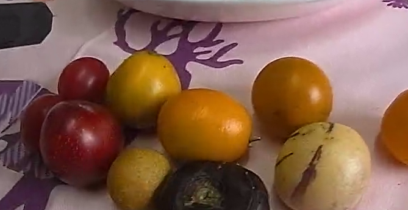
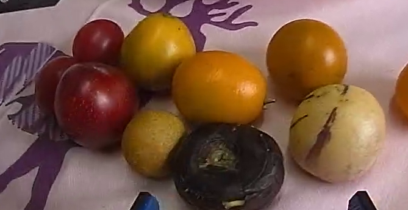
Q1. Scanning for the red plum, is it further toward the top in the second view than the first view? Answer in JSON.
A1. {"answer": "yes"}

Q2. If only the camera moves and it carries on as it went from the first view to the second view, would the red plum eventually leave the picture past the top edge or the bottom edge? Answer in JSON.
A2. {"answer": "the top edge"}

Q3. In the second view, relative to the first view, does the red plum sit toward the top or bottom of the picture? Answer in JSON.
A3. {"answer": "top"}

